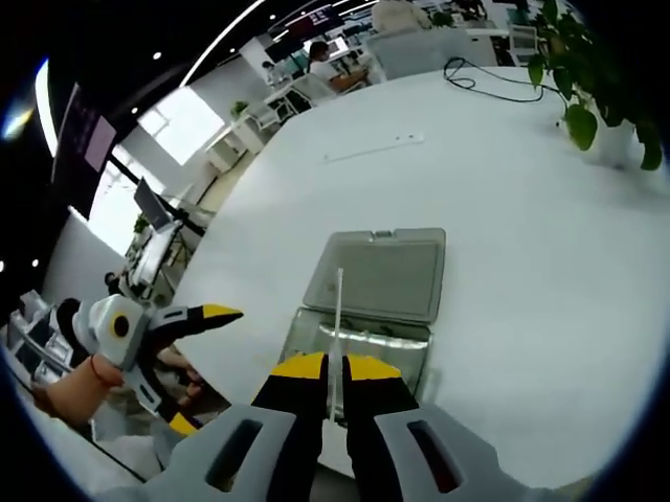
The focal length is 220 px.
Next, the distance between the spot at pixel (459, 169) and the spot at pixel (252, 116).
(a) 169.8 centimeters (b) 364.6 centimeters (c) 783.0 centimeters (d) 1681.2 centimeters
Answer: b
Give me the range from the camera to the spot at pixel (459, 169).
(a) 6.6 centimeters (b) 66.5 centimeters (c) 14.3 centimeters (d) 30.8 centimeters
Answer: d
need distance the spot at pixel (366, 138) to the spot at pixel (319, 66)
(a) 162.1 centimeters (b) 270.8 centimeters
Answer: a
Which one is farther, camera-wise: the spot at pixel (366, 138) or the spot at pixel (289, 259)?
(a) the spot at pixel (366, 138) (b) the spot at pixel (289, 259)
Answer: a
Tell me the distance from the viewpoint to the spot at pixel (252, 116).
(a) 286.5 centimeters (b) 575.3 centimeters (c) 2319.5 centimeters (d) 1155.1 centimeters
Answer: a
